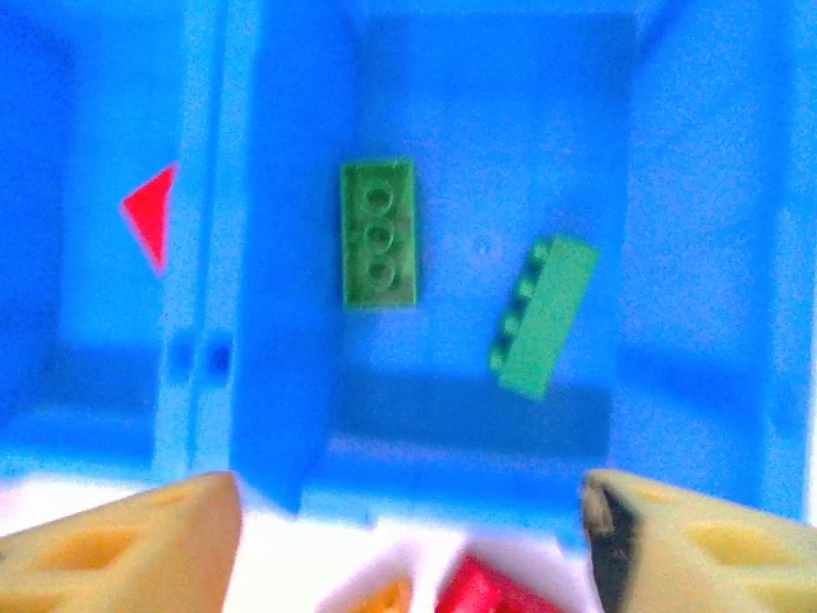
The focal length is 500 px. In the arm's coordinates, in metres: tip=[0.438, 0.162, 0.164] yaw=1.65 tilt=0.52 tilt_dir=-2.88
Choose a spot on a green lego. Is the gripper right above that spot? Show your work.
Green lego: at (378, 229)
Where the gripper would land: (440, 398)
Error right in the picture ≈ -0.025 m
Error up in the picture ≈ 0.076 m
Picture right, in the arm's axes = (cos(yaw), sin(yaw)) = (cos(1.65), sin(1.65)) = (-0.079, 0.997)
Picture up, in the arm's axes = (-sin(yaw), cos(yaw)) = (-0.997, -0.079)
Move = error right × picture right + error up × picture up = -0.025 × (-0.079, 0.997) + 0.076 × (-0.997, -0.079) = (-0.074, -0.031) m
New position = tip + move = (0.438, 0.162) + (-0.074, -0.031) = (0.364, 0.131) m
Distance to move = √((-0.074)² + (-0.031)²) = 0.080 m
Lined up (within 0.02 m)? 0.080 ≥ 0.02, so no
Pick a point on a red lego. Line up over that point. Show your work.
Red lego: at (478, 590)
Where the gripper would land: (440, 398)
Error right in the picture ≈ 0.016 m
Error up in the picture ≈ -0.081 m
Picture right, in the arm's axes = (cos(yaw), sin(yaw)) = (cos(1.65), sin(1.65)) = (-0.079, 0.997)
Picture up, in the arm's axes = (-sin(yaw), cos(yaw)) = (-0.997, -0.079)
Move = error right × picture right + error up × picture up = 0.016 × (-0.079, 0.997) + (-0.081) × (-0.997, -0.079) = (0.079, 0.022) m
New position = tip + move = (0.438, 0.162) + (0.079, 0.022) = (0.517, 0.184) m
Distance to move = √(0.079² + 0.022²) = 0.082 m
Lined up already (within 0.02 m)? 0.082 ≥ 0.02, so no
